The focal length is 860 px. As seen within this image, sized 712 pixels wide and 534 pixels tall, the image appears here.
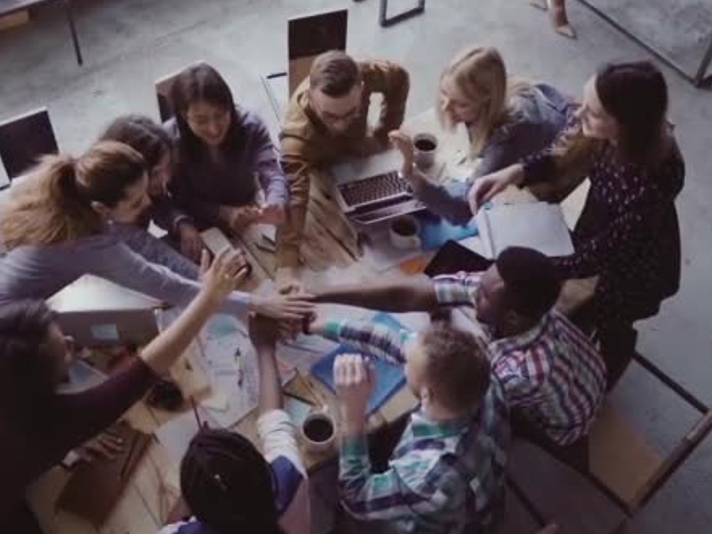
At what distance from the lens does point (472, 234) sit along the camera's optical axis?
257 centimetres

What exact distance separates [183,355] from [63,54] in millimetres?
2569

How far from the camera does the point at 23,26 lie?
4.31m

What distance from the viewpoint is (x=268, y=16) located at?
14.8 ft

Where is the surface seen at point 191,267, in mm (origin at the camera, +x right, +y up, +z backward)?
(-467, 0, -2419)

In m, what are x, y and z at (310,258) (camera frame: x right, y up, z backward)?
(-0.13, 0.02, -2.48)

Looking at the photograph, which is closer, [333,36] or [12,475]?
[12,475]

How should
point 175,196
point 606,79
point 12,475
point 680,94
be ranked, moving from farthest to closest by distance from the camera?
point 680,94, point 175,196, point 606,79, point 12,475

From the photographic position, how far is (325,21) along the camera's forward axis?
2988 mm

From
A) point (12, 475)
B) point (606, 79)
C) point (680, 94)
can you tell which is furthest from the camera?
point (680, 94)

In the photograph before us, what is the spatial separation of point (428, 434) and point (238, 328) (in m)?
0.62

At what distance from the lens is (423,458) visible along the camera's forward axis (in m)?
1.96

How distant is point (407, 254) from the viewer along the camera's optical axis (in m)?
2.51

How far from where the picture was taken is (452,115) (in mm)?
2729

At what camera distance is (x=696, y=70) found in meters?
4.41

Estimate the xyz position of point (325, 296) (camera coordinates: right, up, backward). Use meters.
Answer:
(-0.08, -0.08, -2.32)

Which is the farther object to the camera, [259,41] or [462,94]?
[259,41]

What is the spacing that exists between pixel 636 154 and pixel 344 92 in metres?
0.84

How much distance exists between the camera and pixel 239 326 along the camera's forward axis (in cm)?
231

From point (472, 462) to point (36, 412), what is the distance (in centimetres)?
96

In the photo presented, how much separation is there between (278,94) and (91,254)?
1.27 meters

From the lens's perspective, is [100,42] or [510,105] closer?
[510,105]

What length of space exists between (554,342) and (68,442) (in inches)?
45.8
